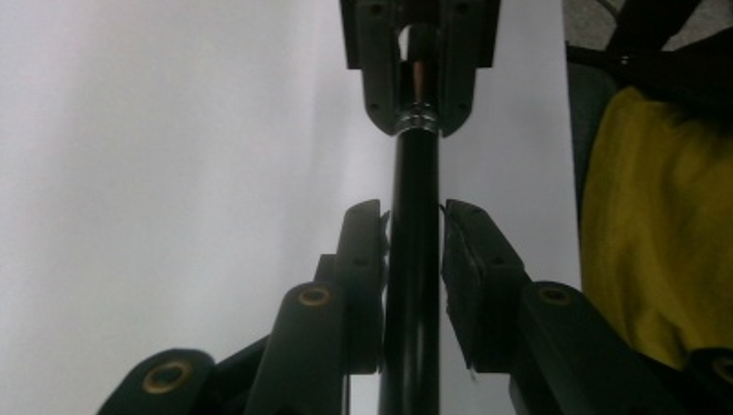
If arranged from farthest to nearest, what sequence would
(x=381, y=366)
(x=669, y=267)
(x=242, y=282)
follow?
1. (x=669, y=267)
2. (x=242, y=282)
3. (x=381, y=366)

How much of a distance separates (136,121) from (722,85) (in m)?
0.31

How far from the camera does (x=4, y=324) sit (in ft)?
0.54

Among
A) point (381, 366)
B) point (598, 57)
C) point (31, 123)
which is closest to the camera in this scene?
point (381, 366)

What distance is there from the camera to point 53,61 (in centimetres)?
19.9

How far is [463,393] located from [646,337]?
0.426 ft

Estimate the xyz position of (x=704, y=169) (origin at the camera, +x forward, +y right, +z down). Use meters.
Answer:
(0.225, 0.197, -0.022)

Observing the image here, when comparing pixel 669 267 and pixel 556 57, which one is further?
pixel 669 267

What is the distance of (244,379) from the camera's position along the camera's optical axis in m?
0.06

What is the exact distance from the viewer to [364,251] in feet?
0.26

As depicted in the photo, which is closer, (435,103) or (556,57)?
(435,103)

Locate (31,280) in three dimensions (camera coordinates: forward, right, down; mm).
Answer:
(168, -141, 31)

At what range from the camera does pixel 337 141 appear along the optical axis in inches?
7.33

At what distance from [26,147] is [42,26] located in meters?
0.07

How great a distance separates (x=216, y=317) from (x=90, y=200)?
0.08 metres

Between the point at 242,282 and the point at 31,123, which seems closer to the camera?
the point at 242,282

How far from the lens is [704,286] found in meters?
0.21

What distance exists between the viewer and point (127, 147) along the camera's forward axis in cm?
18.6

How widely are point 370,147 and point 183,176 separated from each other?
0.09 meters

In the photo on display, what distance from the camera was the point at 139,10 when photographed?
20.8 centimetres

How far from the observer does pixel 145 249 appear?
17.2 cm

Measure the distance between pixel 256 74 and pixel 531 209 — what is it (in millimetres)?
146

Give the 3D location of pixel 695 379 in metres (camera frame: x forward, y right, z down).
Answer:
(0.053, 0.045, 0.024)
